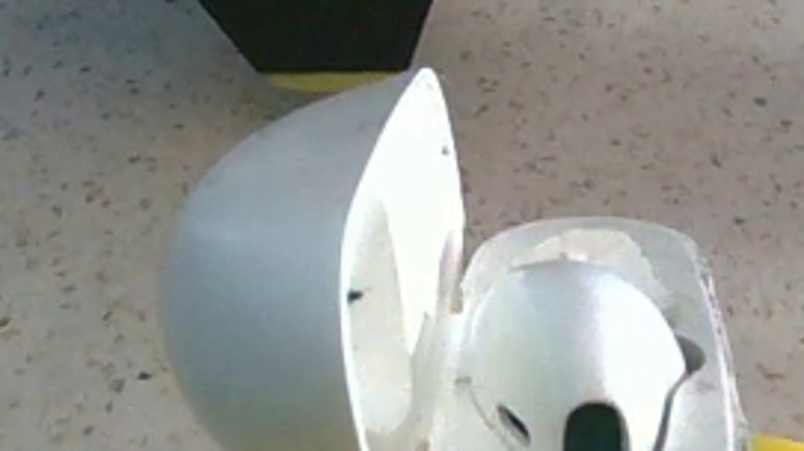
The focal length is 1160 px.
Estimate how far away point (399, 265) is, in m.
0.078
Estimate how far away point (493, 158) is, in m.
0.307
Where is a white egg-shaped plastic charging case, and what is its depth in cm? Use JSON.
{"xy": [318, 295], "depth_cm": 6.2}
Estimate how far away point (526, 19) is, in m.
0.348
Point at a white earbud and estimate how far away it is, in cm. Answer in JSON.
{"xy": [574, 366], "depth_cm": 6.8}
